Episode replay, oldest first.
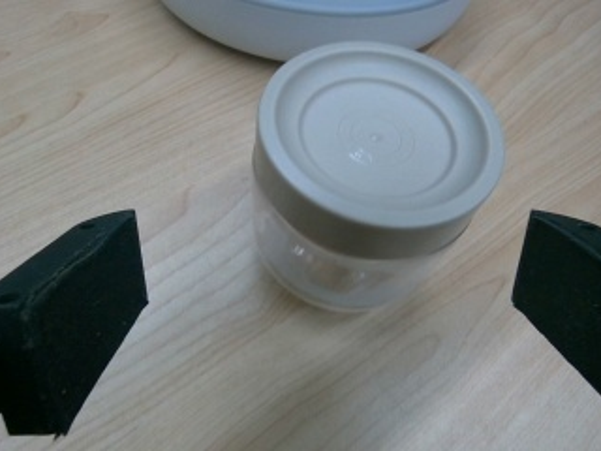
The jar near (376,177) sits 12.5 centimetres from the camera.
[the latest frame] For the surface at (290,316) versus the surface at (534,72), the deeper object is the surface at (534,72).
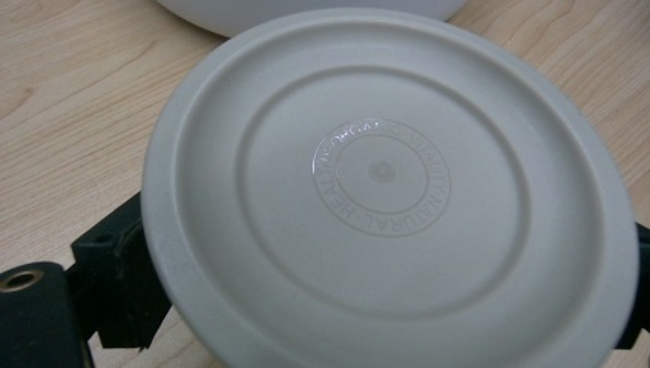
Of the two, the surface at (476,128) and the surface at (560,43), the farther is the surface at (560,43).
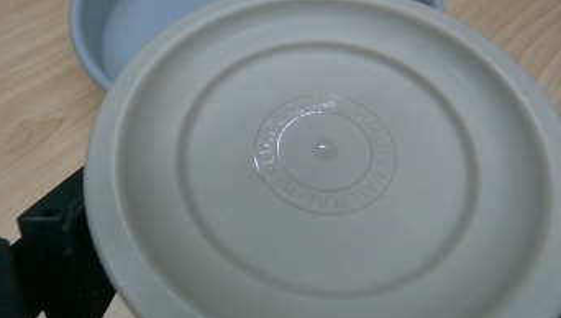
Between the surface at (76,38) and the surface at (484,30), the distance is 30.6 centimetres.
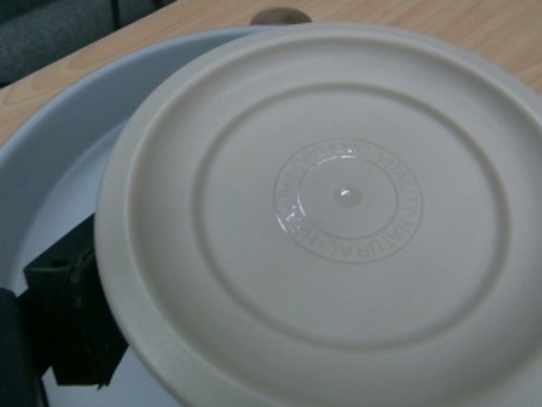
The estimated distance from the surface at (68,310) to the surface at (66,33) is 151.5 centimetres.
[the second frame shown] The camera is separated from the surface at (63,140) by 15.1 centimetres.
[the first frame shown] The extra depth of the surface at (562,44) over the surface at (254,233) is 10.5 centimetres.
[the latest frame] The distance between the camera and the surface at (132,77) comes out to 21.0 centimetres.
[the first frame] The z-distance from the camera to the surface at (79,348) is 7.2 centimetres.
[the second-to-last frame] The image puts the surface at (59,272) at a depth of 6.7 centimetres.
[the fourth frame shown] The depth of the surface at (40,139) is 18.6 centimetres.
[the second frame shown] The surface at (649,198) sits 16.0 centimetres from the camera.
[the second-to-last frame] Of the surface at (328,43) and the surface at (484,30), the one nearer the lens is the surface at (328,43).
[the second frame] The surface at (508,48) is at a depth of 21.2 centimetres.
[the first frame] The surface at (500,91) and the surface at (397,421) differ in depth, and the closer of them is the surface at (397,421).
